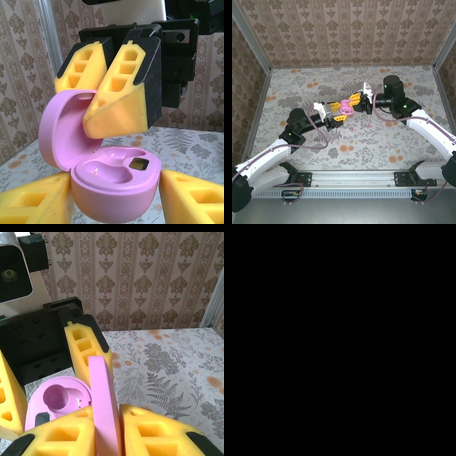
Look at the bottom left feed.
Assess if pixel (154, 249) is at a larger distance from the camera than the raised lid at (102, 386).
[A] No
[B] Yes
B

How far is pixel (72, 333) from where the picture was taken?
[A] 14 cm
[B] 7 cm
[C] 3 cm
A

What's the camera depth reading for pixel (47, 325)?
[A] 16 cm
[B] 25 cm
[C] 39 cm
A

Who's farther from the camera here, pixel (37, 250) or pixel (214, 291)?
[A] pixel (214, 291)
[B] pixel (37, 250)
A

Is pixel (68, 283) nearer to the point the photo was taken from than pixel (12, 324)?
[A] No
[B] Yes
A

